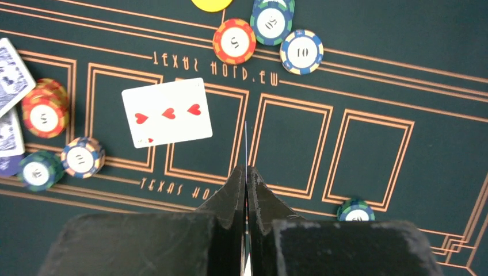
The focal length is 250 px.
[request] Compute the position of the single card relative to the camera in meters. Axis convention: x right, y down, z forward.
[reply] (-0.003, 0.003, 0.274)
